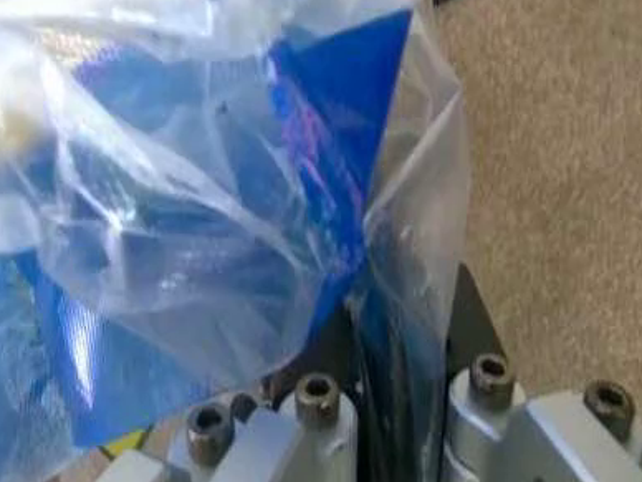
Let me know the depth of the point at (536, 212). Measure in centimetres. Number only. 39.5
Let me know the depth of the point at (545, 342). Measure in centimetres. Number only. 37.5
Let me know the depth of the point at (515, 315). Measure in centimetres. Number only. 38.9
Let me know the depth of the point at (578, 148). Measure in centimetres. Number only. 38.7
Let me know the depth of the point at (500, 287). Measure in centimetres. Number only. 40.0
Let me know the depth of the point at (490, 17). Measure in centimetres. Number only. 44.1
